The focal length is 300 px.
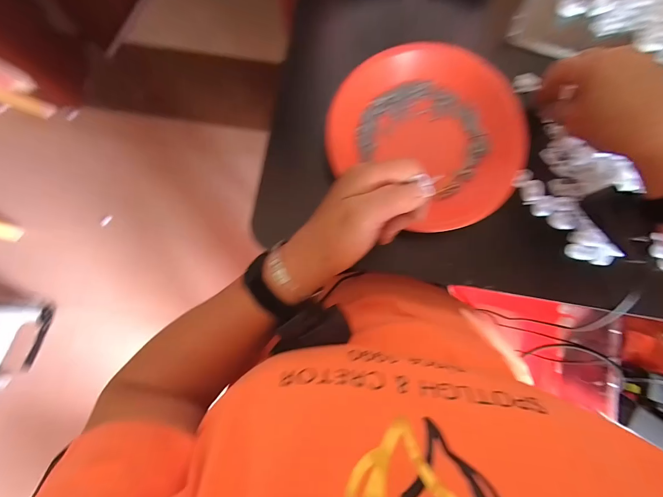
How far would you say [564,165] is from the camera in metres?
0.33

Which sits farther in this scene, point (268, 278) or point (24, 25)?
point (24, 25)

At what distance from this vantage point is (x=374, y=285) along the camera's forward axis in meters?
0.38

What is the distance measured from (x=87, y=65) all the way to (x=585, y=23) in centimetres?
139.0

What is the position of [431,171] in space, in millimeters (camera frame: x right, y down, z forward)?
(109, -84, 328)

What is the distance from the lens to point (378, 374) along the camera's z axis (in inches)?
7.80

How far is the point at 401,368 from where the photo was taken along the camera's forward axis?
0.21 meters

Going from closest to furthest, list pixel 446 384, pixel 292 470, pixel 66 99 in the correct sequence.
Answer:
pixel 292 470, pixel 446 384, pixel 66 99

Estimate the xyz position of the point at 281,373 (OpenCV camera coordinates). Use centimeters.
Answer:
(-3.3, 8.4, 20.0)

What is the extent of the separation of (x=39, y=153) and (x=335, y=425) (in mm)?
1518

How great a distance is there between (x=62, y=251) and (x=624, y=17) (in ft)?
5.04

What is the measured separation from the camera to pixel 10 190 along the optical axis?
1112 mm

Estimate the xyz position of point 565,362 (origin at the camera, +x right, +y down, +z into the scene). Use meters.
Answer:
(0.450, 0.218, 0.572)

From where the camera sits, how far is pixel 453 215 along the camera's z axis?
306 mm

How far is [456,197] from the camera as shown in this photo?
1.045 feet

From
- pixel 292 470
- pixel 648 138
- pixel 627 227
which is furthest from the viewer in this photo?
pixel 627 227

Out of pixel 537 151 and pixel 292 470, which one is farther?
pixel 537 151

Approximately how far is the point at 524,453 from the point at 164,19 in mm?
1568

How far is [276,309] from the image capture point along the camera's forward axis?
0.807ft

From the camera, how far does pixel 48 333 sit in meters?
1.04

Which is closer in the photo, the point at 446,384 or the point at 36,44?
the point at 446,384

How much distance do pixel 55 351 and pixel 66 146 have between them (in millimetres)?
747

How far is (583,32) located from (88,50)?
54.32 inches
